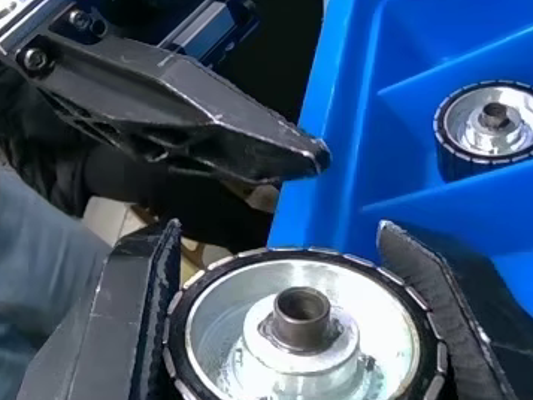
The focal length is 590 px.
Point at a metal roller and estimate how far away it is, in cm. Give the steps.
Location: (306, 360)
Edge pixels: (173, 394), (441, 394)
Size in the image = 441 - 173 = 268 px
Real size ~ 3.0 cm
Distance from the camera = focal length * real size / size in the image = 590 * 3.0 / 268 = 6.6 cm
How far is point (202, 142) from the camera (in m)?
0.112
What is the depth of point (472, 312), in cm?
7.0
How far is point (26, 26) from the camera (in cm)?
13.0
